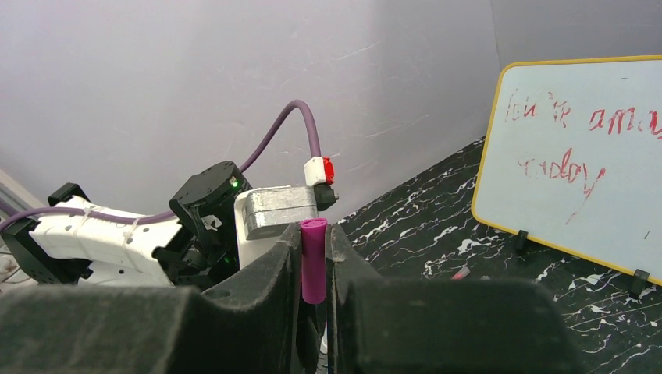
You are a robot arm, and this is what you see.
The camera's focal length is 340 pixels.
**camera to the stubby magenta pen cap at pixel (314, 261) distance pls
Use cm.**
Seen from the camera, the stubby magenta pen cap at pixel (314, 261) lies at a depth of 13.8 centimeters.

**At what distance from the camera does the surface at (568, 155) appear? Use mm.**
The distance between the lens and the surface at (568, 155) is 495 millimeters.

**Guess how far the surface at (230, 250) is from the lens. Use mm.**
The camera is separated from the surface at (230, 250) by 320 millimeters.

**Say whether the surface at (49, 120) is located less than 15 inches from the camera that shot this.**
No.

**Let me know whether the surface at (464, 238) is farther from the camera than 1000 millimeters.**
No.

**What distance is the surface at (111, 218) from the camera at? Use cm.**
The camera is separated from the surface at (111, 218) by 38.0 centimeters.

